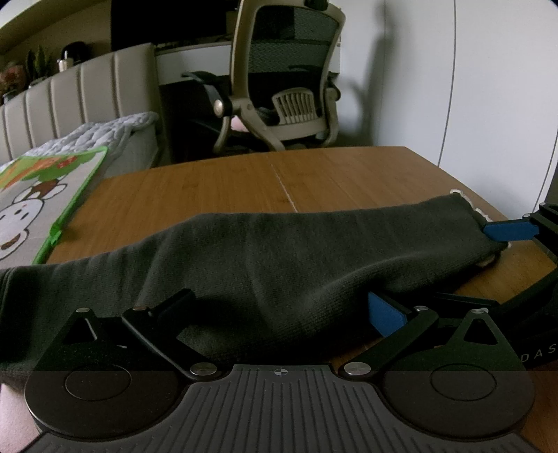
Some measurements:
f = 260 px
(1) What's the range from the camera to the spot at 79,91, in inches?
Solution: The depth is 31.3in.
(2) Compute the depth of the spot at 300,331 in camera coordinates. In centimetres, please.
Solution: Depth: 13.1cm.
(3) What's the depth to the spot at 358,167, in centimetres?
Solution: The camera is 34.4cm from the spot at 358,167.
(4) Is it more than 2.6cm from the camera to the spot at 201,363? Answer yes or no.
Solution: yes
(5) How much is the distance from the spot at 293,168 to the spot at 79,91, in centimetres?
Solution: 117.4cm
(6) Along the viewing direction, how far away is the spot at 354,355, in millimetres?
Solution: About 133mm.
